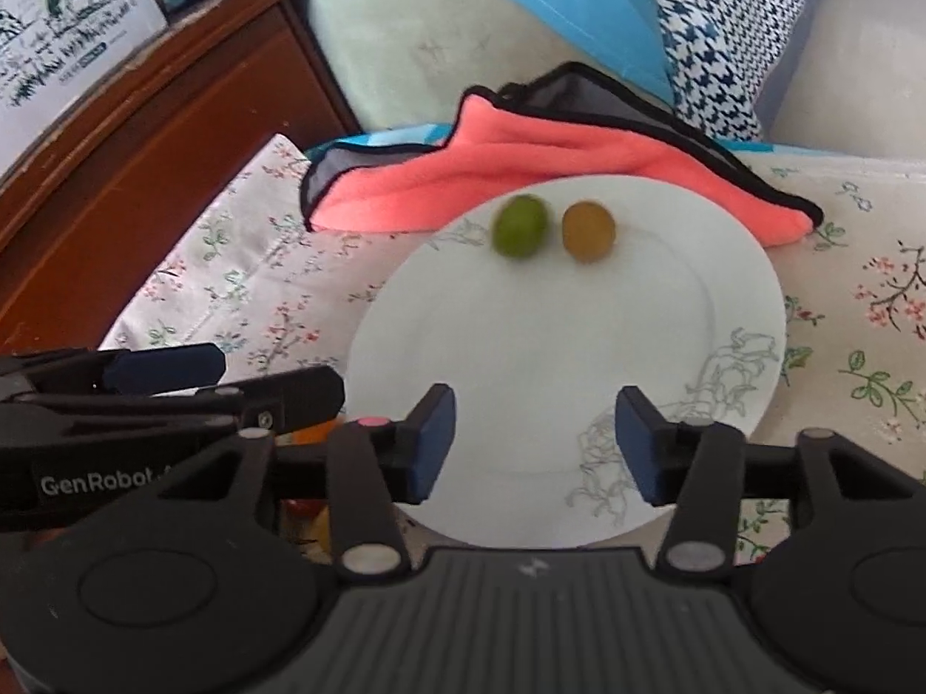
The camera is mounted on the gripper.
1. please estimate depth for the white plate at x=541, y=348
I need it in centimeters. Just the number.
25
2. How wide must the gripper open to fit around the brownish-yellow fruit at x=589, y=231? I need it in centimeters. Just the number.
3
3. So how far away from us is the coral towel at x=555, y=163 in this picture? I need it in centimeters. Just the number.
32
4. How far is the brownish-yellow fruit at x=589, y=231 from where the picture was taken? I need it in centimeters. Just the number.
27
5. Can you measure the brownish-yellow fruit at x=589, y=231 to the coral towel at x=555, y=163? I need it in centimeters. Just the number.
7
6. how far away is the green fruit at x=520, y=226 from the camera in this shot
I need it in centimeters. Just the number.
28
